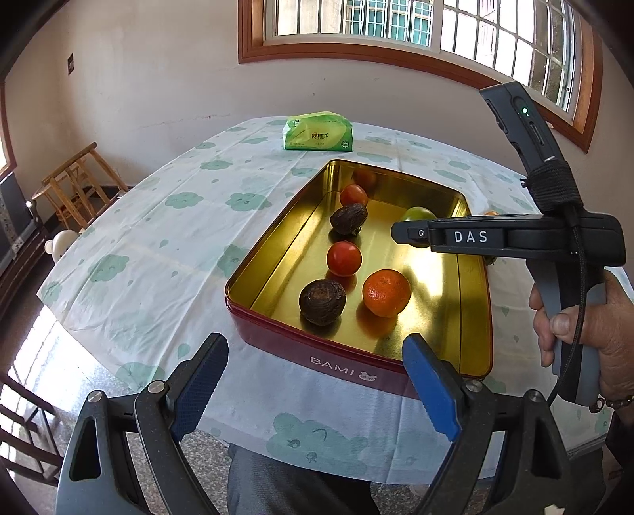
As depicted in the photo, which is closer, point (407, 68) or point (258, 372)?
point (258, 372)

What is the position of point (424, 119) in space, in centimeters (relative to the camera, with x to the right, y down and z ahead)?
(39.7, -54.7, 70.4)

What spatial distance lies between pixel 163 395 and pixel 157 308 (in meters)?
0.155

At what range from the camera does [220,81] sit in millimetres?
781

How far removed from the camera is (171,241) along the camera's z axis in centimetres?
24.8

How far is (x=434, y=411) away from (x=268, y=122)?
742 millimetres

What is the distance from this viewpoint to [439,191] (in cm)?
26.3

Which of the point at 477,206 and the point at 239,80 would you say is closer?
the point at 477,206

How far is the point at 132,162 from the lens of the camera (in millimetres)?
1236

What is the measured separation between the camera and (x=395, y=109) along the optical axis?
715 millimetres

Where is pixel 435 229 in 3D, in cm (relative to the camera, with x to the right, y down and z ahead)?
(6.9, -2.3, 12.8)

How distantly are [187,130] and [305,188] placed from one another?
1188mm

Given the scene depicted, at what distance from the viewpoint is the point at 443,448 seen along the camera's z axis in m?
0.117

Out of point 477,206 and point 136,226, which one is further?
point 477,206

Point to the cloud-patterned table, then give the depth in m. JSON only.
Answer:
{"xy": [167, 238], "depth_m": 0.252}

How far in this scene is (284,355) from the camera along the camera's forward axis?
0.524 feet

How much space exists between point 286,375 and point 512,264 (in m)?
0.297

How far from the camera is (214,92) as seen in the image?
2.700 feet
